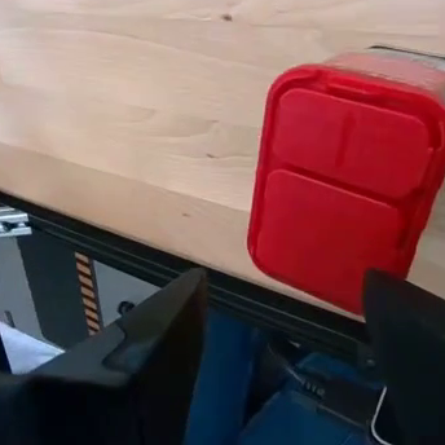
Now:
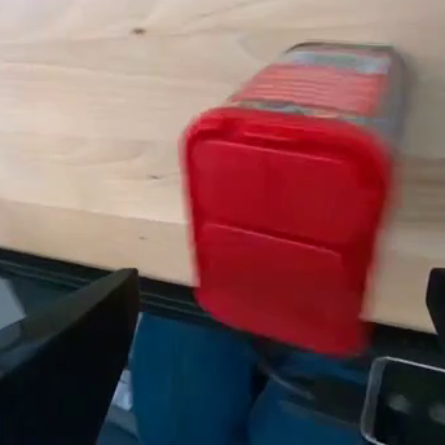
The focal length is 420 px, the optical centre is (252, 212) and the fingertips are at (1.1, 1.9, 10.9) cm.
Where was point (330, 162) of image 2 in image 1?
[406, 118]
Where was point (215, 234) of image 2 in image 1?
[281, 180]
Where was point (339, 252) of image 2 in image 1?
[396, 208]
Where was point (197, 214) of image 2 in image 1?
[268, 160]
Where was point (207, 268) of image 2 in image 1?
[265, 212]
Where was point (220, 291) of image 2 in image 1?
[272, 238]
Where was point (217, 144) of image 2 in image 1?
[304, 92]
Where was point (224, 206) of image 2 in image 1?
[296, 151]
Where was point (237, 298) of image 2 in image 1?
[285, 244]
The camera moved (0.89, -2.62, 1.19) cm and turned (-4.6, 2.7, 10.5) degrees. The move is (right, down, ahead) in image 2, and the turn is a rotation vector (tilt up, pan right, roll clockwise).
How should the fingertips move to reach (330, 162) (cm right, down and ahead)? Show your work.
In image 1: (406, 118)
Lens distortion: small
Without the rotation = (406, 118) rotated by (4.6, -2.7, -10.5) degrees = (365, 59)
Shift in y = 59 - 162 = -103 px
Pixels from centre = 59 - 212 = -153 px
Depth = (focal length * move down - pixels from centre * move ahead) / shift = (420 * (-2.62) - (-153) * 1.19) / (-103) = (-1100.4 - (-182.07)) / (-103) = -918.33 / (-103) = 8.9 cm
Right of the camera = (x - centre x) * depth / focal length = (330 - 252) * 8.9 / 420 = 1.7 cm
Down from the camera = (y - centre y) * depth / focal length = (162 - 212) * 8.9 / 420 = -1.1 cm
From the fingertips = (right, down, depth) - fingertips = (1.7, -1.1, 8.9) - (1.1, 1.9, 10.9) = (0.6, -3.0, -2.0) cm
Would closing now pinch that exact spot? no
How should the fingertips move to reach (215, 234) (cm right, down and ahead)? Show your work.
In image 1: (281, 180)
Lens distortion: small
Without the rotation = (281, 180) rotated by (4.6, -2.7, -10.5) degrees = (252, 143)
Shift in y = 143 - 234 = -91 px
Pixels from centre = 143 - 212 = -69 px
Depth = (focal length * move down - pixels from centre * move ahead) / shift = (420 * (-2.62) - (-69) * 1.19) / (-91) = (-1100.4 - (-82.11)) / (-91) = -1018.29 / (-91) = 11.2 cm
Right of the camera = (x - centre x) * depth / focal length = (215 - 252) * 11.2 / 420 = -1.0 cm
Down from the camera = (y - centre y) * depth / focal length = (234 - 212) * 11.2 / 420 = 0.6 cm
From the fingertips = (right, down, depth) - fingertips = (-1.0, 0.6, 11.2) - (1.1, 1.9, 10.9) = (-2.1, -1.3, 0.3) cm
Would closing now pinch that exact spot? maybe
